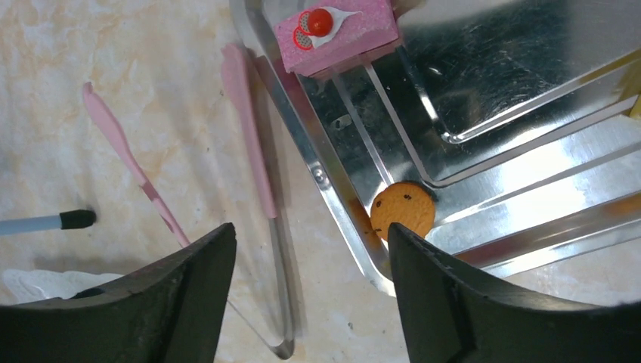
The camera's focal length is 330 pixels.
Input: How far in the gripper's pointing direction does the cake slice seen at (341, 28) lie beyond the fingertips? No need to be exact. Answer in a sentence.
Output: Along the gripper's pointing direction, the cake slice seen at (341, 28) lies ahead of the fingertips by 9 cm.
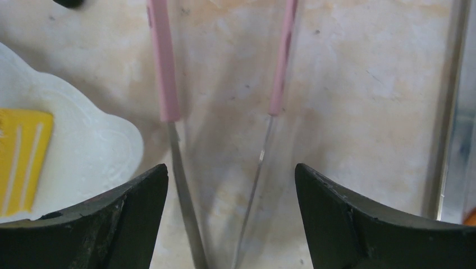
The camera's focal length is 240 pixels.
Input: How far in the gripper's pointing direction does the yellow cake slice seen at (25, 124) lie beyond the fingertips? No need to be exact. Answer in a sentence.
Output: Along the gripper's pointing direction, the yellow cake slice seen at (25, 124) lies ahead of the fingertips by 2 cm.
